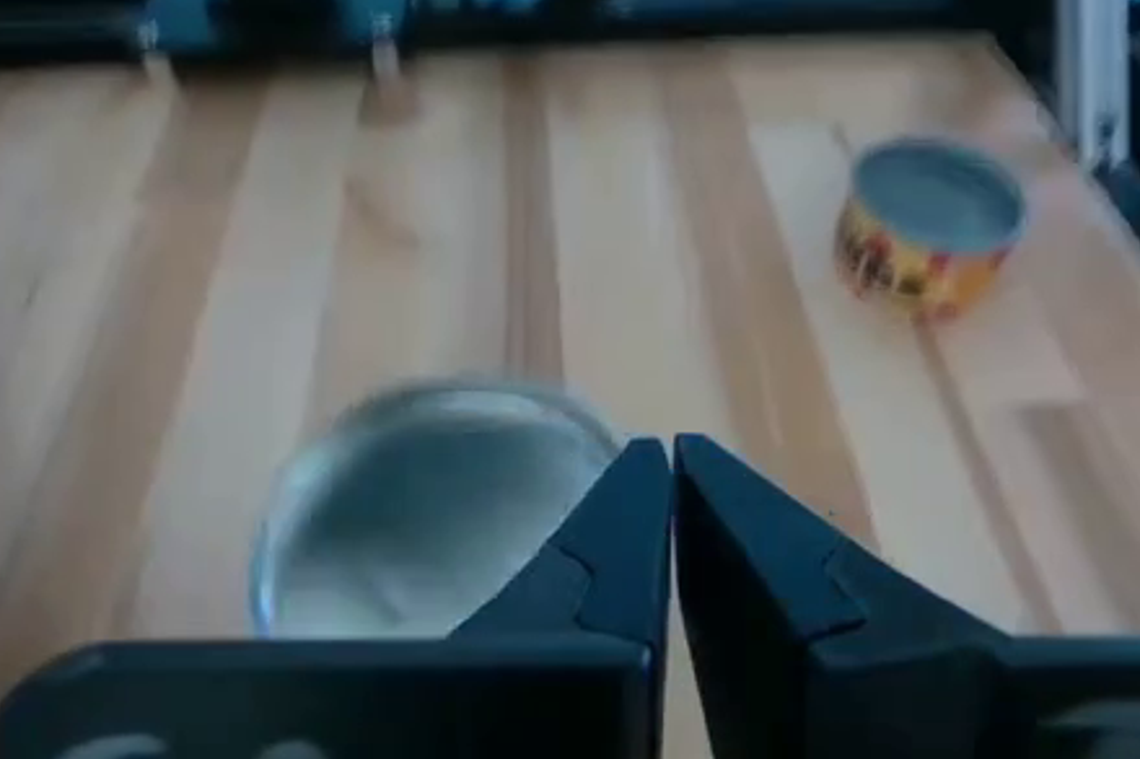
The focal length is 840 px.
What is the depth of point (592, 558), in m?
0.071
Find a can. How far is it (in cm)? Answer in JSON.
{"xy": [928, 229], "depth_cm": 28.7}
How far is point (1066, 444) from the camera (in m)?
0.270
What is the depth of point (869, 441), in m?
0.271
